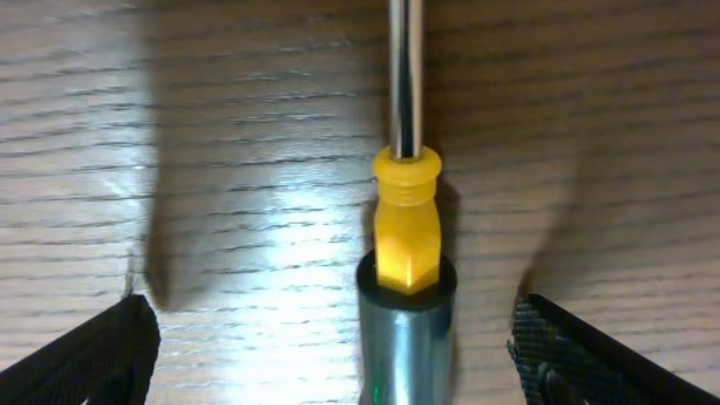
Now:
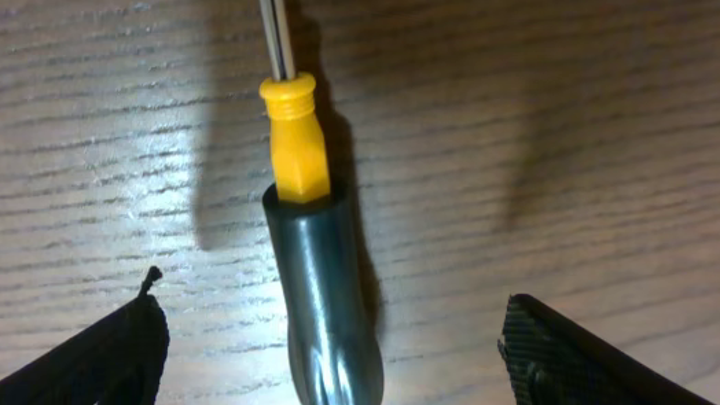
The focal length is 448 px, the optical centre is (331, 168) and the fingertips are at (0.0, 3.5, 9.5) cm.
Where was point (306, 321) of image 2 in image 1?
out of view
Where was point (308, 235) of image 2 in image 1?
[408, 329]
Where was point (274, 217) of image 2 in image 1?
[366, 300]
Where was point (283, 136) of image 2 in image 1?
[397, 224]
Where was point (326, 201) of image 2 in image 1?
[433, 292]
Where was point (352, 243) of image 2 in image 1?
[448, 331]
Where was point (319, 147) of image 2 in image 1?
[434, 236]
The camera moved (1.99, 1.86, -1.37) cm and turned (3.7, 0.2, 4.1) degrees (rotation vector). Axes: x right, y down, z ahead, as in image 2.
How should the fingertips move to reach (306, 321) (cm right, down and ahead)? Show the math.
Match in image 1: out of view, so can't triangulate
Depth ~ 10.0 cm
Right of the camera = (x - centre x) * depth / focal length = (306 - 331) * 10.0 / 448 = -0.6 cm
Down from the camera = (y - centre y) * depth / focal length = (321 - 168) * 10.0 / 448 = 3.4 cm
From the fingertips = (right, down, depth) - fingertips = (-0.6, 3.4, 10.0) - (0.0, 3.5, 9.5) = (-0.6, -0.1, 0.5) cm
If I closed now, would that point be between the fingertips? yes
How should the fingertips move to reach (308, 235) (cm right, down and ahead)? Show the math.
Match in image 1: (408, 329)
Lens distortion: small
Without the rotation = (408, 329) rotated by (-3.7, -0.2, -4.1) degrees = (421, 356)
Disparity in y = 356 - 235 = 121 px
Pixels from centre = 356 - 168 = 188 px
Depth = (focal length * move down - pixels from centre * move ahead) / disparity = (448 * 1.86 - 188 * (-1.37)) / 121 = (833.28 - (-257.56)) / 121 = 1090.84 / 121 = 9.0 cm
Right of the camera = (x - centre x) * depth / focal length = (308 - 331) * 9.0 / 448 = -0.5 cm
Down from the camera = (y - centre y) * depth / focal length = (235 - 168) * 9.0 / 448 = 1.3 cm
From the fingertips = (right, down, depth) - fingertips = (-0.5, 1.3, 9.0) - (0.0, 3.5, 9.5) = (-0.5, -2.2, -0.5) cm
If I closed now, would that point be between the fingertips? no
